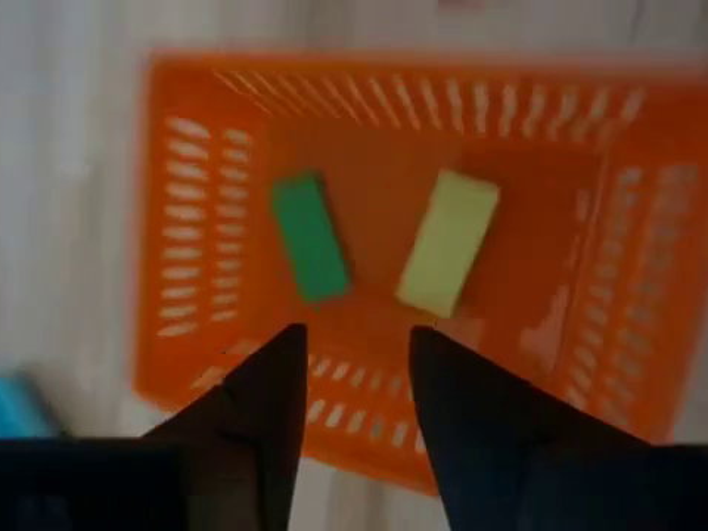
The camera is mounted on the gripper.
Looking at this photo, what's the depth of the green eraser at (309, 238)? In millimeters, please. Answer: around 178 millimeters
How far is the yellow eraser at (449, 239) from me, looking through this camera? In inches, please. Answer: around 6.6 inches
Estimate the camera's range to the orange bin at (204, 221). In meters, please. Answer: around 0.170 meters
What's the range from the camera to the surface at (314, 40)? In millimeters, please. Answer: around 176 millimeters
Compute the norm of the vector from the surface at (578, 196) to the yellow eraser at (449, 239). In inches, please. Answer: around 1.7 inches
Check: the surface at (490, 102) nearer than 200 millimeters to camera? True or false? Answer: true
